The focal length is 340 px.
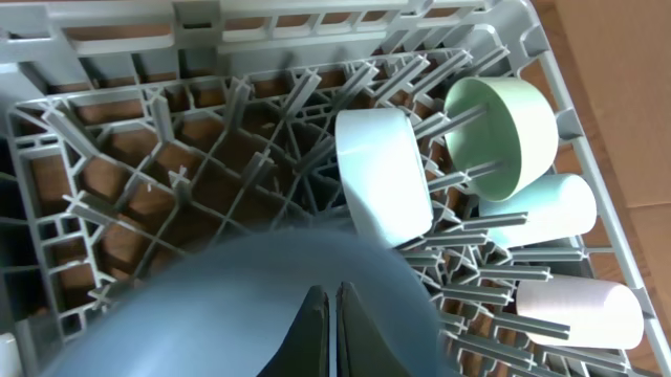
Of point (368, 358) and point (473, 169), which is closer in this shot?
point (368, 358)

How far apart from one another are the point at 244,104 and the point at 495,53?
0.253 metres

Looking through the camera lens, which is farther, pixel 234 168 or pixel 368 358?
pixel 234 168

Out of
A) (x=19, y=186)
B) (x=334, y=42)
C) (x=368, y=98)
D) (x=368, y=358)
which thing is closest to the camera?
(x=368, y=358)

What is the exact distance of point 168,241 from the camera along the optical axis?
0.877 feet

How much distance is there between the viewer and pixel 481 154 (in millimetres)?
330

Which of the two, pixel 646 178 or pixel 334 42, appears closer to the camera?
pixel 334 42

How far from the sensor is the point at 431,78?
35.9cm

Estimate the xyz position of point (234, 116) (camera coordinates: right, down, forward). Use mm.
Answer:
(-84, -60, 292)

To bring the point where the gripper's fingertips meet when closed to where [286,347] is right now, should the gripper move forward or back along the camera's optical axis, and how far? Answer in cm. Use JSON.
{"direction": "back", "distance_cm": 3.0}

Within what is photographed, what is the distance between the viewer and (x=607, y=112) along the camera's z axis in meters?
0.510

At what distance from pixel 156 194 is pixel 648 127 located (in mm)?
619

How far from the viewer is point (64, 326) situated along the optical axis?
0.231 m

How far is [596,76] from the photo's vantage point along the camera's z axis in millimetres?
515

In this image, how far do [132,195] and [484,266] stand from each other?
34.9 centimetres

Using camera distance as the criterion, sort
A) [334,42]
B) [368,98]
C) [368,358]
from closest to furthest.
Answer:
[368,358] < [334,42] < [368,98]

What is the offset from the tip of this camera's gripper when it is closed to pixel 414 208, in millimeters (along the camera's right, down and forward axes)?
(58, -19, 146)

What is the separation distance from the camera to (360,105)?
353mm

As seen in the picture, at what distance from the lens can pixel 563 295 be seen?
33.1 centimetres

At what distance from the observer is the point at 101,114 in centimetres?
26.5

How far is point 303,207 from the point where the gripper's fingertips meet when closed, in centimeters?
21.8

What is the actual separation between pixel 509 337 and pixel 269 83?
0.378 m

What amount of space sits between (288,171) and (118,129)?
0.141 m

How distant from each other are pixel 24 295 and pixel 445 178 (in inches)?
12.48

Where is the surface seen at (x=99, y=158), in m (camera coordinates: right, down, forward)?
(-0.178, -0.022, 0.257)

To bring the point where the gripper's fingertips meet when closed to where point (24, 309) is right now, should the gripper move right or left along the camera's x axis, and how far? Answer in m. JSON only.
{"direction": "left", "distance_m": 0.191}

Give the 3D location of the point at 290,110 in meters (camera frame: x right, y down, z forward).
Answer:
(-0.038, -0.071, 0.315)
